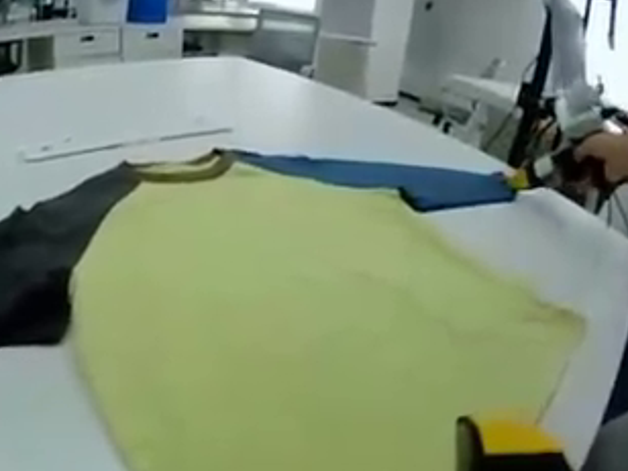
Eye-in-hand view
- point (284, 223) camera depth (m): 0.393
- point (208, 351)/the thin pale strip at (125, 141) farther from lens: thin pale strip at (125, 141)
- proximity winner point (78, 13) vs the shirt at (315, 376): shirt at (315, 376)
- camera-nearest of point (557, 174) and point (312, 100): point (557, 174)
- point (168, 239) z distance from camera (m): 0.332
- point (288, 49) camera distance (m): 2.682
